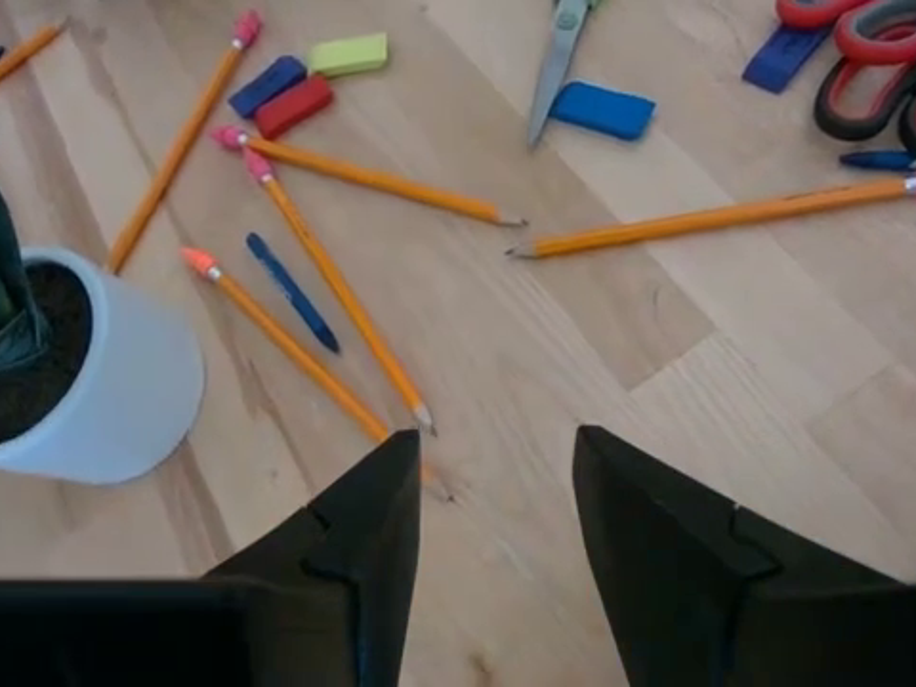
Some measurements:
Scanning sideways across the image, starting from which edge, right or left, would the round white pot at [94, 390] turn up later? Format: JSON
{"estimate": "right"}
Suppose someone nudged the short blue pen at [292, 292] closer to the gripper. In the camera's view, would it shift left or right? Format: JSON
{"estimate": "right"}
